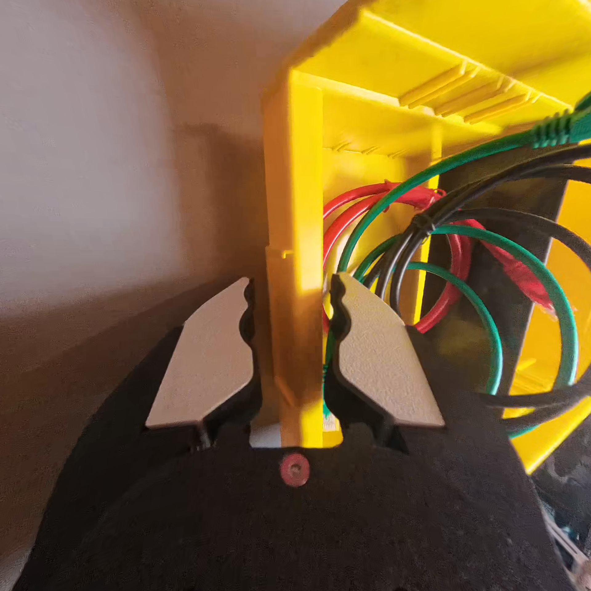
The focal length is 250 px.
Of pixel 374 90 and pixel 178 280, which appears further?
pixel 178 280

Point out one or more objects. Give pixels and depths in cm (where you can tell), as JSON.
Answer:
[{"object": "black cord", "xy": [403, 260]}, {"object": "green cord", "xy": [559, 300]}, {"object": "dark divider panel", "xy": [478, 276], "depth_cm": 16.9}, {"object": "red cord", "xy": [349, 217]}, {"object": "yellow bin", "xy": [294, 191], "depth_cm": 9.5}]

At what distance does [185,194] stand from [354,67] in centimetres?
8.8

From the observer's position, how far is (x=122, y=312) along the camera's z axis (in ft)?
0.40

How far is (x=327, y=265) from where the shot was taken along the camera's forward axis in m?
0.16

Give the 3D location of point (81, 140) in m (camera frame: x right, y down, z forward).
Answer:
(-0.086, -0.063, 0.100)

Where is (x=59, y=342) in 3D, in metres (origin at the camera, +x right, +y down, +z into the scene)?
(-0.107, 0.021, 0.112)

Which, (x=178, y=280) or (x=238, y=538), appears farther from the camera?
(x=178, y=280)

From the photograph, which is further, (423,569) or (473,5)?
(473,5)

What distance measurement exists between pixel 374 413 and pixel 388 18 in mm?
104

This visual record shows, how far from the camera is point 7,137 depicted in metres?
0.09

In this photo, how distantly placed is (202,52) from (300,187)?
0.271ft

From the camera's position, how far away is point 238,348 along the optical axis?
3.25 inches

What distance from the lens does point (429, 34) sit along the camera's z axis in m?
0.07

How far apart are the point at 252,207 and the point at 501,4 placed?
110mm

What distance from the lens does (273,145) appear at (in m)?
0.10

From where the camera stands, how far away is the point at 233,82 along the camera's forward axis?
0.393 ft

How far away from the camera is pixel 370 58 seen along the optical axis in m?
0.08
